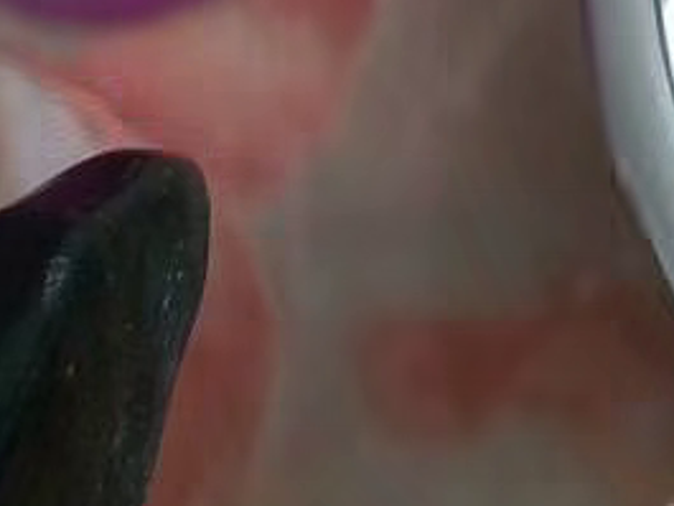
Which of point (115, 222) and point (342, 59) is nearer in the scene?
point (115, 222)

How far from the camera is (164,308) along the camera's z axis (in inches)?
3.56

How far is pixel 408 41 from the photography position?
0.502 feet

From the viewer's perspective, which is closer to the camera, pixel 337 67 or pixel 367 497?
pixel 367 497

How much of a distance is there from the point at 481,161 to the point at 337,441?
1.73 inches

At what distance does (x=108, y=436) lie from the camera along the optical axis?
0.078 meters

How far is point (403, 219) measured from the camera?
0.467 ft

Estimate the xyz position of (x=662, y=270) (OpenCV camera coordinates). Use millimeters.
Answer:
(30, 2, 95)

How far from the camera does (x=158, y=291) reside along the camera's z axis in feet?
0.292

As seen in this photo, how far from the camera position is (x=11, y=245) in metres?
0.075

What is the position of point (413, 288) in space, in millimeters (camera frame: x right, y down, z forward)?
(10, 5, 139)

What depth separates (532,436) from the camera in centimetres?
13.3

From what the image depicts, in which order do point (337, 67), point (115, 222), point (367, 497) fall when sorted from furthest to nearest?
point (337, 67)
point (367, 497)
point (115, 222)

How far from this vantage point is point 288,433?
0.131 meters

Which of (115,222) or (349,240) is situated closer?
(115,222)

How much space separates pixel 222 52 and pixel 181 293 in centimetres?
6.2

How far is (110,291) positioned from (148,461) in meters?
0.022

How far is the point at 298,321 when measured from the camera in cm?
13.6

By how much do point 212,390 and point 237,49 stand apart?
4.9 cm

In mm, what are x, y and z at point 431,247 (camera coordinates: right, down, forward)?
(13, -1, 141)

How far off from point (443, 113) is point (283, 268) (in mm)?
33

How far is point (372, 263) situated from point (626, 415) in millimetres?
39

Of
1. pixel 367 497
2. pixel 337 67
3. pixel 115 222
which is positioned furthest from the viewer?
pixel 337 67
